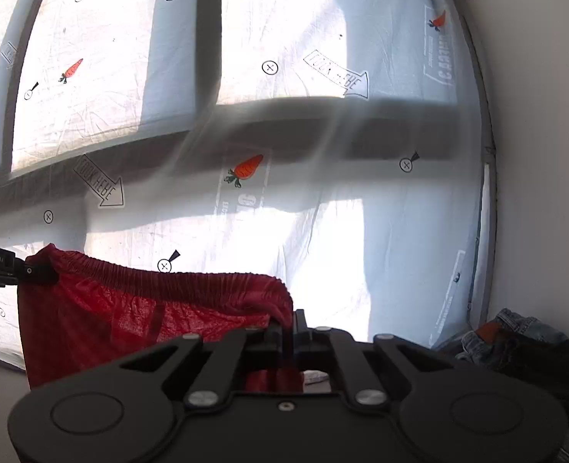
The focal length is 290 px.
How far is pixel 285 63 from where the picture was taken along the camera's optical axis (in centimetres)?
45.6

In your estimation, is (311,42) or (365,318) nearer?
(311,42)

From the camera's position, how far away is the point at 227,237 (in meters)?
0.49

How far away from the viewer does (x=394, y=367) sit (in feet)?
0.22

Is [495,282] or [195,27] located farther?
[495,282]

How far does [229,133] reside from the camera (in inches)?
18.17

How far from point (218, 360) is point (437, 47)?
70.0 centimetres

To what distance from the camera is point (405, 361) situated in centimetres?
6.9

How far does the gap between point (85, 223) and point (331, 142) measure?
19.11 inches

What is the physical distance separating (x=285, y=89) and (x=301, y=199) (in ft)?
0.65

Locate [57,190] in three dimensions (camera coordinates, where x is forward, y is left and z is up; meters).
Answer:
(0.442, 0.461, 0.090)

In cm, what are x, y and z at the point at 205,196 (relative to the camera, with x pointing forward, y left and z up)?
(47.3, 13.5, 6.0)

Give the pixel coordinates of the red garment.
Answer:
(138, 317)

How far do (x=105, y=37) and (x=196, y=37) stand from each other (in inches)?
9.08

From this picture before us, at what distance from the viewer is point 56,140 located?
441 mm

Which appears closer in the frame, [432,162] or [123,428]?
[123,428]

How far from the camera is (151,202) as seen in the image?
464 millimetres

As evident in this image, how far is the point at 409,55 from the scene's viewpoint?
1.543 ft
